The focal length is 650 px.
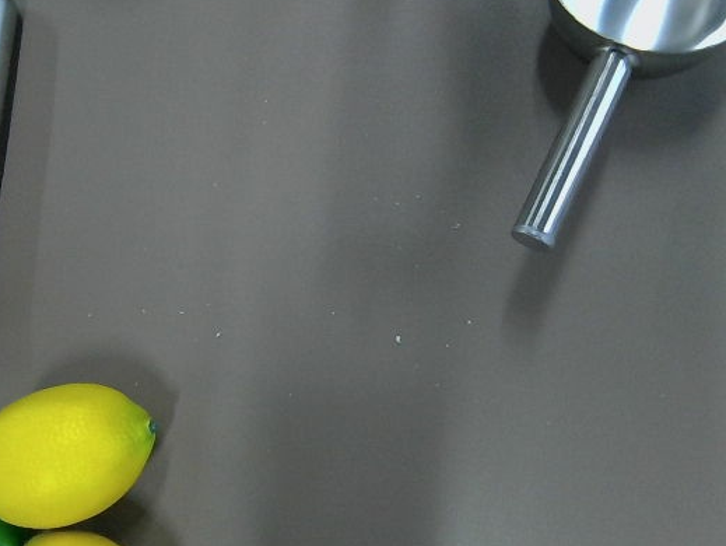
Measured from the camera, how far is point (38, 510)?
0.300 m

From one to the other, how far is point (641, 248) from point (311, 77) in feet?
0.636

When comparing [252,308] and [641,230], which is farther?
[252,308]

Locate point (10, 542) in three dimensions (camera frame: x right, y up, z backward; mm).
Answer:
(-177, -135, -323)

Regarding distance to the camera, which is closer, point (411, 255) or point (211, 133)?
point (411, 255)

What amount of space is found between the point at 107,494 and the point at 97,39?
0.257 metres

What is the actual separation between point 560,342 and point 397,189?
0.112 meters

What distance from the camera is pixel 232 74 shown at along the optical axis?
36.2 centimetres

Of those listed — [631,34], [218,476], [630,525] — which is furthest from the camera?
[218,476]

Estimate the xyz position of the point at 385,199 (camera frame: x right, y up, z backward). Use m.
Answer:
(0.012, 0.039, -0.342)

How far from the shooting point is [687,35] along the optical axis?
0.938ft

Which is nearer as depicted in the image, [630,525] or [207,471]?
[630,525]

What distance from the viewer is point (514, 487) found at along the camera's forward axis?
0.320 m

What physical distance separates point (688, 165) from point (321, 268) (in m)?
0.191

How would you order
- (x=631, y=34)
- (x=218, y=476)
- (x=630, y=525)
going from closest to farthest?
(x=631, y=34) < (x=630, y=525) < (x=218, y=476)

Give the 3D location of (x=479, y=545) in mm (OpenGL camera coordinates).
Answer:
(56, -132, -320)

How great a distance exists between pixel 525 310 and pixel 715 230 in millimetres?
98

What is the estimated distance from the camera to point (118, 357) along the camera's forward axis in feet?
1.171

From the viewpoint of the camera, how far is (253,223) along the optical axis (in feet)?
1.154

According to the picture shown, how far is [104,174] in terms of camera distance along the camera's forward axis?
1.209 feet

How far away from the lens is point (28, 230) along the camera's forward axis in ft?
1.222

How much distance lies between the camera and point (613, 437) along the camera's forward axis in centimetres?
31.5

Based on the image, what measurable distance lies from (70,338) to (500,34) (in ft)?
0.948
